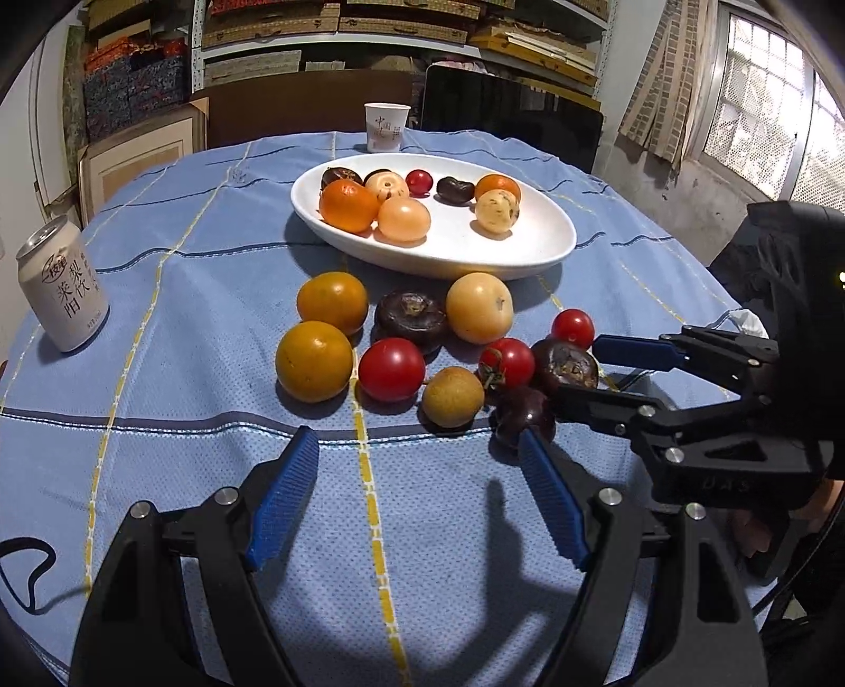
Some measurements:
### Is the red tomato near (391, 368) more than 60 millimeters in width?
Nope.

### For moving the white plate near (544, 223) to the smooth dark purple fruit near (523, 406), state the direction in the image: up or down.
down

### How do I get the smooth dark purple fruit near (523, 406) to the location of the red tomato near (391, 368)? Answer in camera directions: left/right, up/down, forward/back. In millimetres, please. No need to be exact. Positive means right and up and forward.
[-59, +17, +7]

